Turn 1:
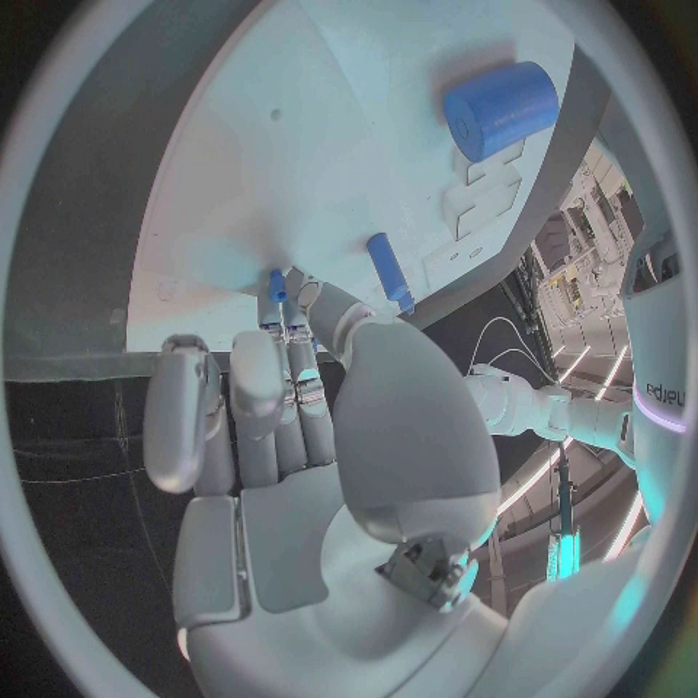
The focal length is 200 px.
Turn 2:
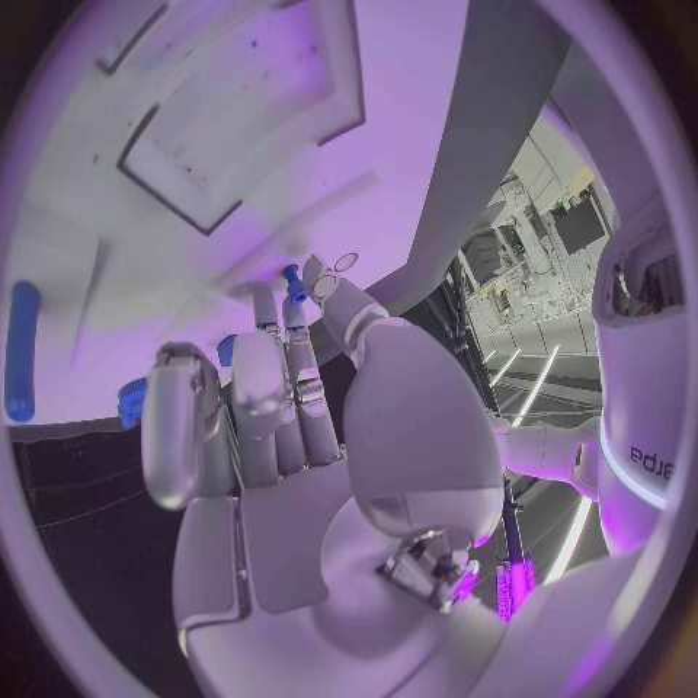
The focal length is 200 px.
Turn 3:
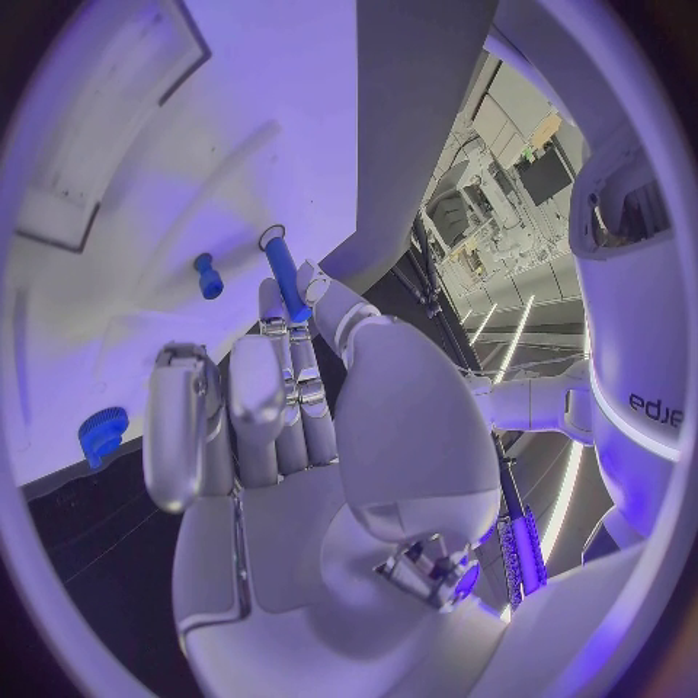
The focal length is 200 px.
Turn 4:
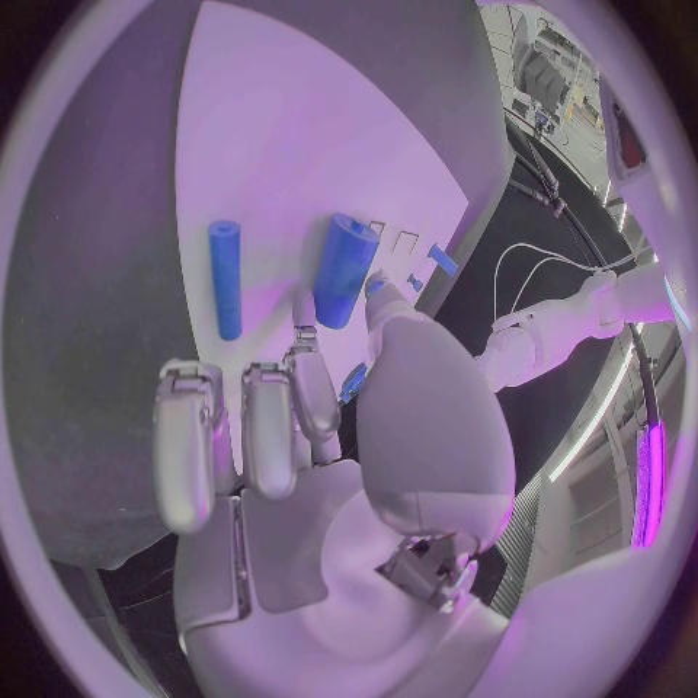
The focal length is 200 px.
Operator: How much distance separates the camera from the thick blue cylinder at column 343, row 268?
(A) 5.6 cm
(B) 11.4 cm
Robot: (B) 11.4 cm
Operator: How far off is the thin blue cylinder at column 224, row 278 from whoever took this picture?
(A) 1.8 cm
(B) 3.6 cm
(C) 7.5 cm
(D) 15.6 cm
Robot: (C) 7.5 cm
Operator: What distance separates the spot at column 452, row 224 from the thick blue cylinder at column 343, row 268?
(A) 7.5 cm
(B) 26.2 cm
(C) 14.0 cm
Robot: (B) 26.2 cm
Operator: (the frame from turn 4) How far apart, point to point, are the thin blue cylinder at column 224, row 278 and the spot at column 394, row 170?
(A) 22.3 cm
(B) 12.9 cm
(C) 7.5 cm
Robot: (B) 12.9 cm
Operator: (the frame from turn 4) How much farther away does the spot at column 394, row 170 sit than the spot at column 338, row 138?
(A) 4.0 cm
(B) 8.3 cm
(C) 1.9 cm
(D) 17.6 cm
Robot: (A) 4.0 cm
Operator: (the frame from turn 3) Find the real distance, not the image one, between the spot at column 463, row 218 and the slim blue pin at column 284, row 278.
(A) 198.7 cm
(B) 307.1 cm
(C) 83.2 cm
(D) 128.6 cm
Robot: (A) 198.7 cm
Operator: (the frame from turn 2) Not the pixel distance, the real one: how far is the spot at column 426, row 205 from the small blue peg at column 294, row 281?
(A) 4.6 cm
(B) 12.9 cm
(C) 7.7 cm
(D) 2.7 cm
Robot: (B) 12.9 cm
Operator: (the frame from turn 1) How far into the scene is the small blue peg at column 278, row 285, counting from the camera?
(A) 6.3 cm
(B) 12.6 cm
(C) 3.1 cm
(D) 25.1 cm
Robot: (B) 12.6 cm
